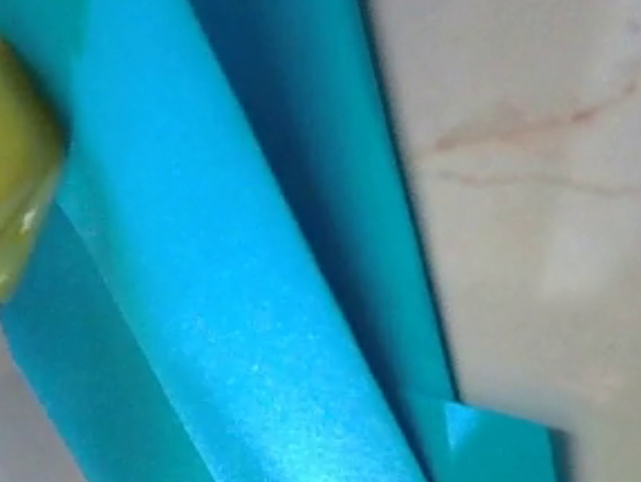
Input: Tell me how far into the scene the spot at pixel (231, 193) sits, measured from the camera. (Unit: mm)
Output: It's about 76 millimeters away.
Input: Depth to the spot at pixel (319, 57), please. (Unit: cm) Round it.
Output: That's 7 centimeters.
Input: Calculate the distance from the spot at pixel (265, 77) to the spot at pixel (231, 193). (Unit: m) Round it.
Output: They're about 0.01 meters apart.
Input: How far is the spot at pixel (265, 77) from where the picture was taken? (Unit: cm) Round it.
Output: I'd estimate 7 centimeters.
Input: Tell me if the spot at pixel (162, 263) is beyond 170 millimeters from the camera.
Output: No.
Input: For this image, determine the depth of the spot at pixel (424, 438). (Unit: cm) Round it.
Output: 7 centimeters or so.
